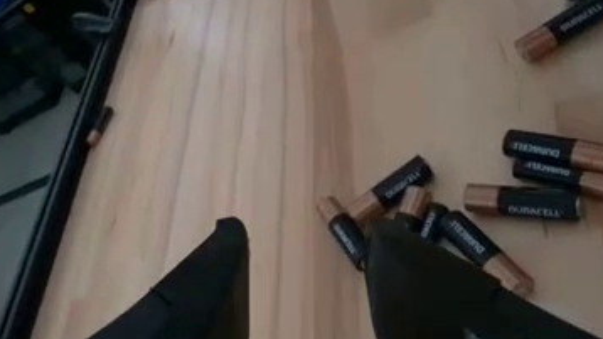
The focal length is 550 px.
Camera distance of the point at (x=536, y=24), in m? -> 0.322 meters.
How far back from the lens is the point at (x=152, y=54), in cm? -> 55.6 centimeters.
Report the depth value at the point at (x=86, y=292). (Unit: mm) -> 399 millimeters.
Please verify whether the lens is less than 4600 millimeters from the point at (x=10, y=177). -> Yes.
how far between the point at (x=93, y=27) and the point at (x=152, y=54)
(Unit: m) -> 0.113 meters.
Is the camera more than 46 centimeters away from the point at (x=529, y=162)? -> No.
